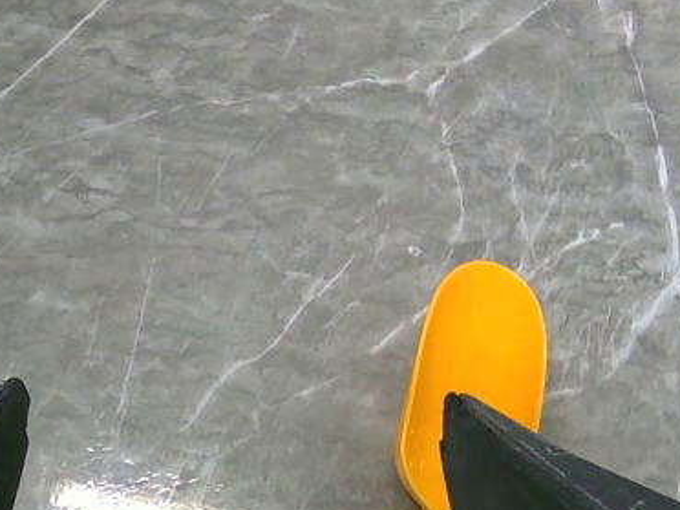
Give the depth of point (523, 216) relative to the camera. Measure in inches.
16.7in
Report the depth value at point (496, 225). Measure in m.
0.419m
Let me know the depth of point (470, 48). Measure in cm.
48.5cm
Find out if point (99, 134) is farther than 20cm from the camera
yep
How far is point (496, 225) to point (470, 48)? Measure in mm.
134mm
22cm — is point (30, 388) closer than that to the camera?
nope
